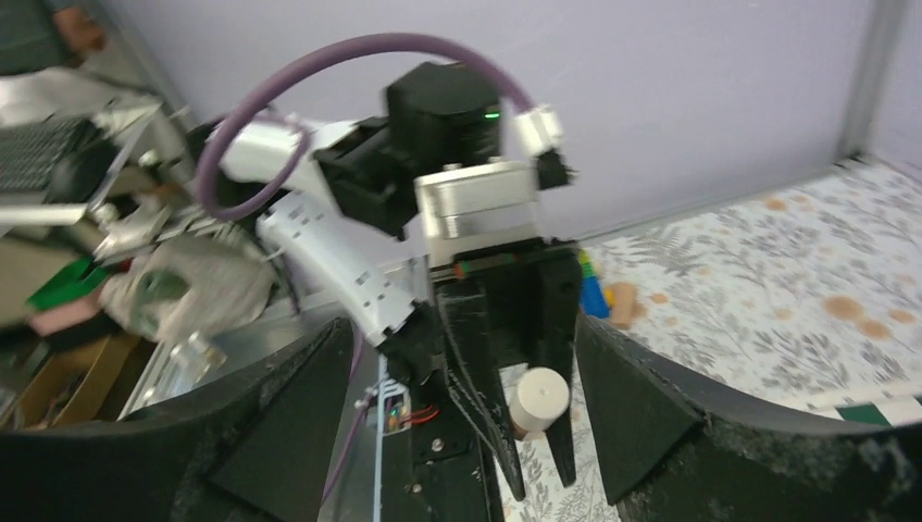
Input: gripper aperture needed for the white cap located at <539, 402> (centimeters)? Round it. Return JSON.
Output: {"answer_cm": 2}
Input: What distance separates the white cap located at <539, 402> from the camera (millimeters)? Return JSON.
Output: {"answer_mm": 209}
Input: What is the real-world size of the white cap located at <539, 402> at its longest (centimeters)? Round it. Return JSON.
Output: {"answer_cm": 3}
